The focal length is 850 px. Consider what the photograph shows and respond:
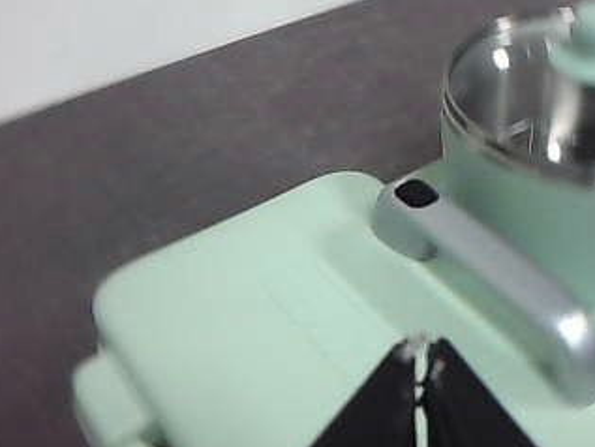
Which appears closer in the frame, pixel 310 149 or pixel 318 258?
pixel 318 258

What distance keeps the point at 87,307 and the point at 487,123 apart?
0.887ft

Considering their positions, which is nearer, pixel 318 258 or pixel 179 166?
pixel 318 258

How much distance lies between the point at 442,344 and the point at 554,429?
8.42 inches

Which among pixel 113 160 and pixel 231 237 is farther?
pixel 113 160

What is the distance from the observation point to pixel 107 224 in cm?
61.3

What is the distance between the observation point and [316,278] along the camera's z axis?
1.396ft

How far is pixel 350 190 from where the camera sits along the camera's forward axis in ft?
1.564

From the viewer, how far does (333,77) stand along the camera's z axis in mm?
730

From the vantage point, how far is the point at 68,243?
60.4 centimetres

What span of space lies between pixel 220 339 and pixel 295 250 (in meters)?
0.065

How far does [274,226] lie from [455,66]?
129 mm

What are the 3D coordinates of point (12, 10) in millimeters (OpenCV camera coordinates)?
(-214, -163, 678)

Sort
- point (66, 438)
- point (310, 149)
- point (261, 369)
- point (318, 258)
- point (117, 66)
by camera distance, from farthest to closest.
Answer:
1. point (117, 66)
2. point (310, 149)
3. point (66, 438)
4. point (318, 258)
5. point (261, 369)

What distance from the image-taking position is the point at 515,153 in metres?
0.387

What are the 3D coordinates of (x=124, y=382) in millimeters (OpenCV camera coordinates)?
(-75, 70, 399)

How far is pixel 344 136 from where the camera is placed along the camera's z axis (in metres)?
0.663

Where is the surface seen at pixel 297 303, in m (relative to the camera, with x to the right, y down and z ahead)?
(0.000, 0.038, 0.414)

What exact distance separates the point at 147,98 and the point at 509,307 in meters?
0.461

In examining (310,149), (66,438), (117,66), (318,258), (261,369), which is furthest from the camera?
(117,66)

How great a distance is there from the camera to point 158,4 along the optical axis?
0.736 m

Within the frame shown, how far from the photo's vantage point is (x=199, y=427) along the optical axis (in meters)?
0.369

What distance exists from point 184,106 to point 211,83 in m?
0.039
